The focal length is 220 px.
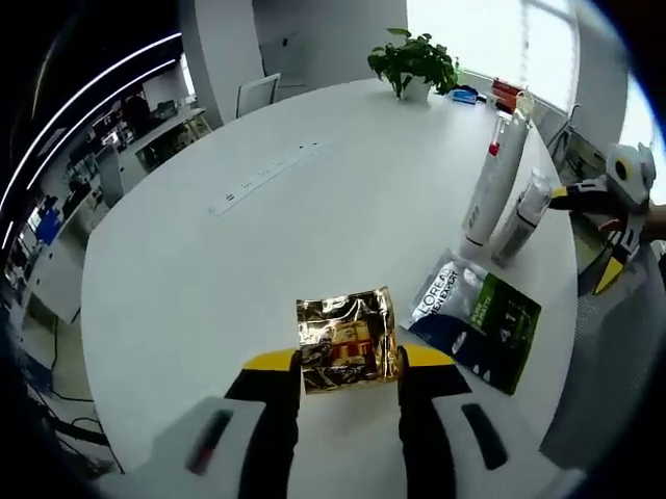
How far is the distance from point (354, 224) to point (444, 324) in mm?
172

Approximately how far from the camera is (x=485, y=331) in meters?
0.18

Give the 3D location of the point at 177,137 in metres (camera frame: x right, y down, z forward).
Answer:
(-2.026, -1.403, 1.957)

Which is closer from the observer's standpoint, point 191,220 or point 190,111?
point 191,220

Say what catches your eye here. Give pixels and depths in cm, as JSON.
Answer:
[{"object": "gold sachet", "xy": [347, 340], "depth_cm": 12.1}, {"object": "desk", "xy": [260, 239], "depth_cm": 29.3}]

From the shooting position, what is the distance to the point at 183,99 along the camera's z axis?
2.53 metres

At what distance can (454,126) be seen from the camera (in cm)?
53.4

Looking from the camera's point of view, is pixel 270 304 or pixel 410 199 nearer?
pixel 270 304

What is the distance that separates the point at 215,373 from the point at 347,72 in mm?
2940

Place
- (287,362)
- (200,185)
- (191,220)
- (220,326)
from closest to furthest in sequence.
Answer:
1. (287,362)
2. (220,326)
3. (191,220)
4. (200,185)

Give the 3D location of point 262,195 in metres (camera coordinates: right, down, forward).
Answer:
(-0.130, -0.092, 0.359)

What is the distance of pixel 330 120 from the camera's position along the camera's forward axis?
582mm

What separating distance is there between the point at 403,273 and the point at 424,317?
0.06 metres

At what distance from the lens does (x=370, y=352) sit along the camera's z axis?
11.7 centimetres

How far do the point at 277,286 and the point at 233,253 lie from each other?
0.09 metres

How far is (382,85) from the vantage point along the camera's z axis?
993 millimetres

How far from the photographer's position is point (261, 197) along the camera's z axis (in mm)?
356

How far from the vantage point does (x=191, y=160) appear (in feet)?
1.79
